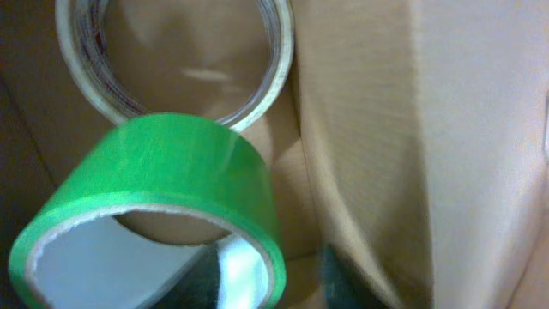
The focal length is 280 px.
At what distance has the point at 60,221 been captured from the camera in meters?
0.070

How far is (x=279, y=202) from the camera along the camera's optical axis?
0.536ft

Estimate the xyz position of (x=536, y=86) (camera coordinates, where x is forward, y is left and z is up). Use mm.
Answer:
(109, -104, 26)

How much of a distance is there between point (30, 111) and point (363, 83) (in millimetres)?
149

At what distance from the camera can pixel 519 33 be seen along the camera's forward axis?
0.090m

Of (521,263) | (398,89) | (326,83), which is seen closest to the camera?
(398,89)

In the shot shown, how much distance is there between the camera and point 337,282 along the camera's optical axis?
2.90 inches

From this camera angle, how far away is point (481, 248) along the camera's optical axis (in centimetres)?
9.0

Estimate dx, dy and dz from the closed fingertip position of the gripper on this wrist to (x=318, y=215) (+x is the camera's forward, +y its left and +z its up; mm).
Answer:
(73, -28, -2)

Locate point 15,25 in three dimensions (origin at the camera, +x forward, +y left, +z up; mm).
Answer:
(121, 112, 56)

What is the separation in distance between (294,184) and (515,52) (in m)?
0.111

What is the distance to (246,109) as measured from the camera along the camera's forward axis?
0.450 ft

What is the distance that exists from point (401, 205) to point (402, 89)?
31 millimetres

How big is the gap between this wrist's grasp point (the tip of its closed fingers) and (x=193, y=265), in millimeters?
31

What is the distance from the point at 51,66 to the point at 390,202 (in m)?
0.153

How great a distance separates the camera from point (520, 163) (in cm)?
10.7

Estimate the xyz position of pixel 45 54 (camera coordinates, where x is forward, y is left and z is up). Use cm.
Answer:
(12.5, 10.3, 4.5)

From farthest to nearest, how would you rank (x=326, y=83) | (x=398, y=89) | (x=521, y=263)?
(x=521, y=263), (x=326, y=83), (x=398, y=89)

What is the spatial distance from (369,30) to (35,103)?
5.86 inches

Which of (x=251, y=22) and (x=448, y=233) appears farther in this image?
(x=251, y=22)

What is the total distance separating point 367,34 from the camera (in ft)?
0.222

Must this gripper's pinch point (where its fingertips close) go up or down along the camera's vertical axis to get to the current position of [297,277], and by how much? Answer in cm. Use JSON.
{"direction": "down", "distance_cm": 4.3}

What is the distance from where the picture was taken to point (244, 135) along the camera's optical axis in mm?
151

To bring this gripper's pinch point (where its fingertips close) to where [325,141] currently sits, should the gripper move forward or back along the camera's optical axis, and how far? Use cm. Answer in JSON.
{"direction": "forward", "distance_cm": 2.2}

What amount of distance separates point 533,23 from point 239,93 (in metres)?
0.120

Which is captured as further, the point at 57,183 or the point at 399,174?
the point at 57,183

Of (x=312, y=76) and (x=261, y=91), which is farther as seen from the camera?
(x=261, y=91)
